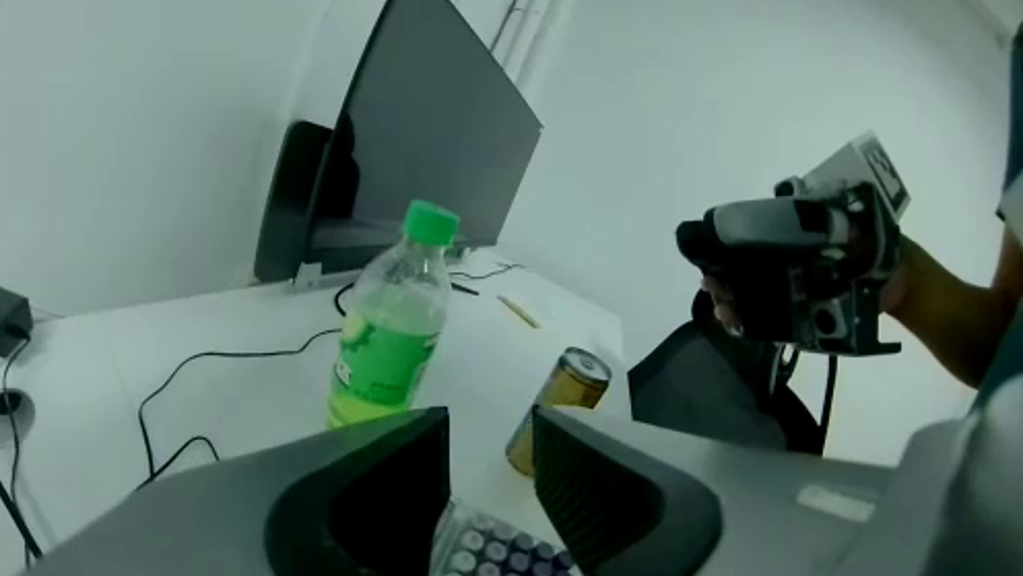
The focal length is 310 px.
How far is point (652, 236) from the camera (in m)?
1.106
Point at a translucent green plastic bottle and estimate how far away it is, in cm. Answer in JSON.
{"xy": [386, 325], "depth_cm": 16.1}
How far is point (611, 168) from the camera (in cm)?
111.4
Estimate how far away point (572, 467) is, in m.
0.076
